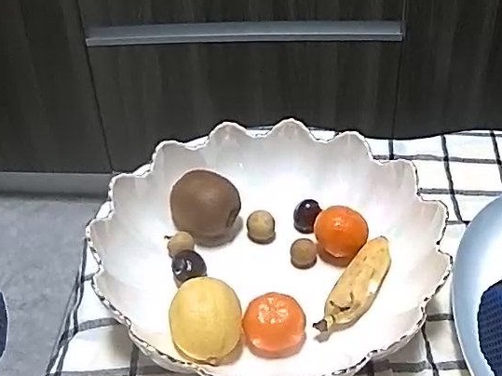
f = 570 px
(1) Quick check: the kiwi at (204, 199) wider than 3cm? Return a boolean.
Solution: true
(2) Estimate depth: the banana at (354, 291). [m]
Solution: It's about 0.428m away.
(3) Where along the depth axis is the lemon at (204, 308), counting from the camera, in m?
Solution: Close to 0.386m.
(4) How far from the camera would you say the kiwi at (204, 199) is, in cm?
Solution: It's roughly 49.3cm from the lens.
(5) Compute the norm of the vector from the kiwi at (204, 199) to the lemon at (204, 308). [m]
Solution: They're about 0.125m apart.
